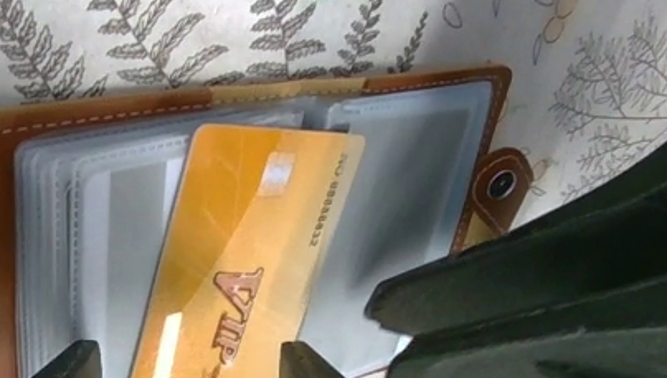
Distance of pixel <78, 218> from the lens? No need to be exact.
0.13 metres.
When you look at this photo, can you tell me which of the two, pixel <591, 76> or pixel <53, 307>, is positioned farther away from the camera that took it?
Pixel <591, 76>.
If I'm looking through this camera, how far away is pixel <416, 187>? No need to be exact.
0.21 metres.
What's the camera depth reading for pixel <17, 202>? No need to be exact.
0.13 metres.
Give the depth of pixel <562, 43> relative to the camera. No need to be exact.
0.24 metres.
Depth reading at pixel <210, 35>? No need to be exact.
0.15 metres.
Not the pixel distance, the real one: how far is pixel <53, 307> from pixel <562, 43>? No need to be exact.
0.17 metres.
